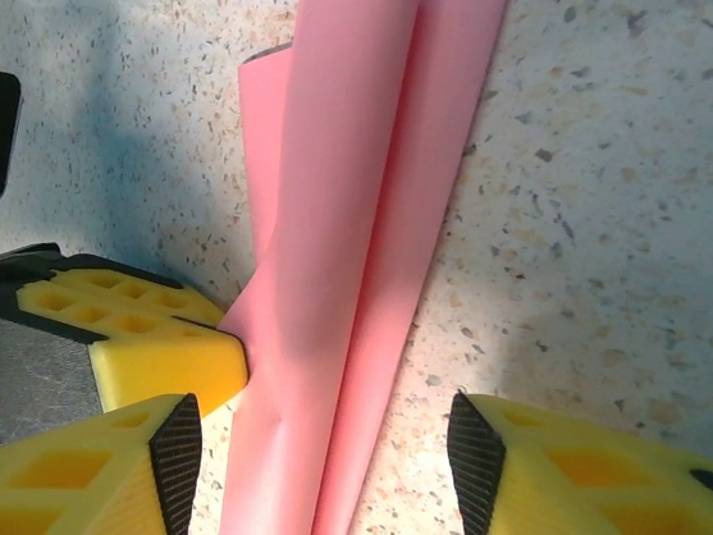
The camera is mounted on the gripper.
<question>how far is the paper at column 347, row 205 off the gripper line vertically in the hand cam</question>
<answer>Nudge it 3.0 centimetres up.</answer>
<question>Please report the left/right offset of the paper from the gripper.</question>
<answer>0.5 centimetres right, more or less.</answer>
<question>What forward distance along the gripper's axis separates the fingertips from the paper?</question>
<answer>It's 3.0 centimetres.</answer>
